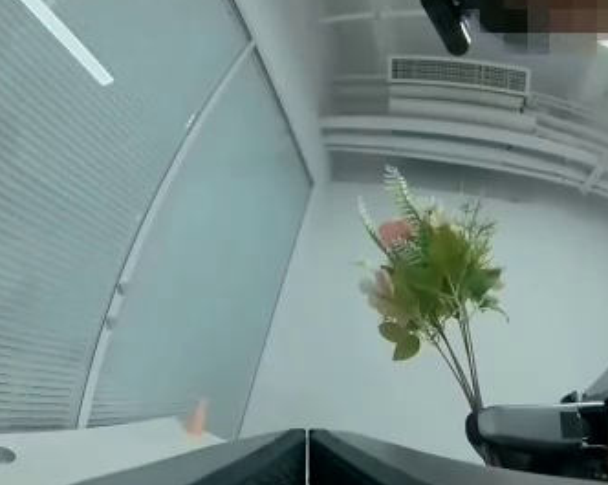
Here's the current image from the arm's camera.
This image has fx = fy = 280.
Depth comparison of the spot at pixel (x=147, y=145) and the bouquet at pixel (x=436, y=277): the farther is the spot at pixel (x=147, y=145).
The photo places the spot at pixel (x=224, y=53) at a depth of 104.4 centimetres.
The direct distance between the bouquet at pixel (x=436, y=277) and the spot at pixel (x=238, y=90) works out to 124.8 centimetres.
The depth of the spot at pixel (x=259, y=301) is 154.8 centimetres.
The actual distance between the spot at pixel (x=224, y=53) and the spot at pixel (x=147, y=145) is close to 55.1 centimetres.
